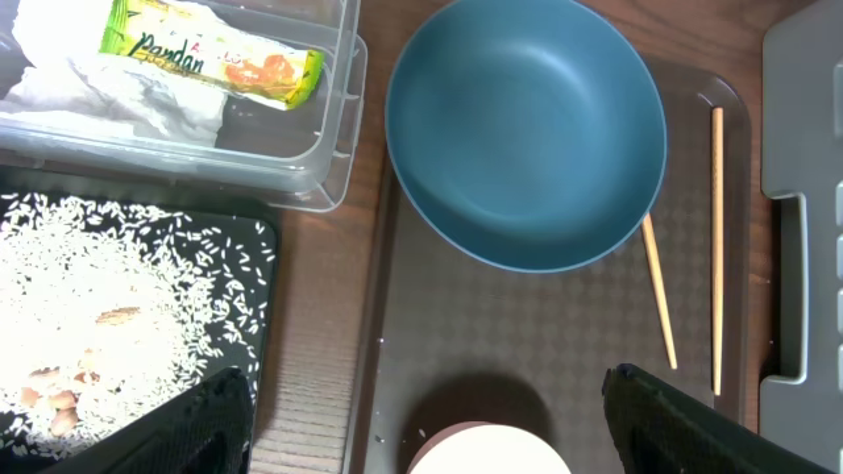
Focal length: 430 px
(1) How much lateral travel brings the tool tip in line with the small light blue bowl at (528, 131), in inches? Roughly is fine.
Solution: right by 3
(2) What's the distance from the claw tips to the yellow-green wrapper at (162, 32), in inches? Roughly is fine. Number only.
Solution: 12
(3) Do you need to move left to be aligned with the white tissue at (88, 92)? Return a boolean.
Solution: True
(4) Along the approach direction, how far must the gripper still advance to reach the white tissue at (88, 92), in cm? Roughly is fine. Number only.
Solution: 21
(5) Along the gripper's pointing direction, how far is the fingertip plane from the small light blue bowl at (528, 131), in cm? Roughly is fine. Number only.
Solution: 27
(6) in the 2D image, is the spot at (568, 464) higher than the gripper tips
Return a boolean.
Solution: False
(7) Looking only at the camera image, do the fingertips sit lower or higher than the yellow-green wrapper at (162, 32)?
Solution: Lower
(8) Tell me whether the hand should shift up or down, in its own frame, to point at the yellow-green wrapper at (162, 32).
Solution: up
